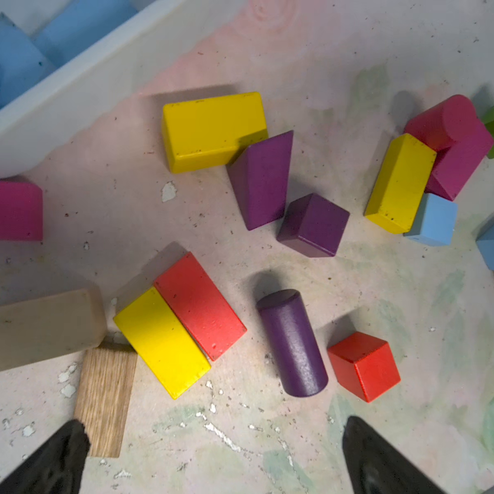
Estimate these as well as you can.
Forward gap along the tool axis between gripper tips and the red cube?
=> 70 mm
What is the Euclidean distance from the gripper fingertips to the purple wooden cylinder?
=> 88 mm
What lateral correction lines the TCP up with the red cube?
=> right 98 mm
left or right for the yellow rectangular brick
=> right
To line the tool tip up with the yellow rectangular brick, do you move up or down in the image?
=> up
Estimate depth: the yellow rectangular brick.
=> 196 mm
